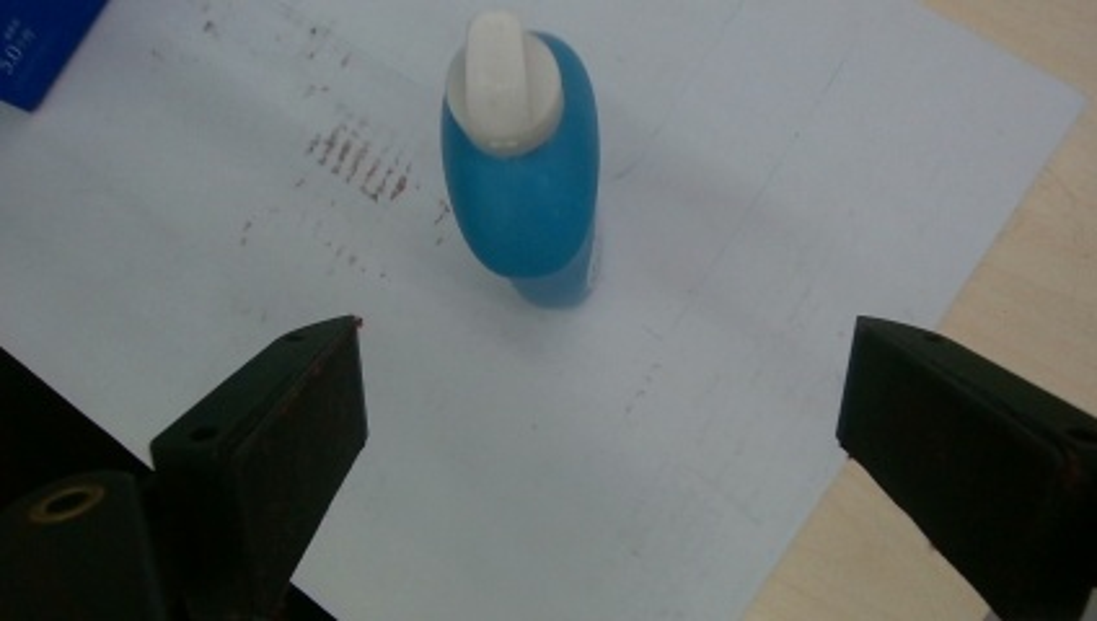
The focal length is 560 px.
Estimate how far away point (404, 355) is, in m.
0.349
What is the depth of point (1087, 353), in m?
0.310
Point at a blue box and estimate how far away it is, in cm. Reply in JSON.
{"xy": [29, 32], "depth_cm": 36.2}
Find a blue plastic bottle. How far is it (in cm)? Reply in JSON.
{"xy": [518, 115], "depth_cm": 15.4}
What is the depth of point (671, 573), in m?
0.322
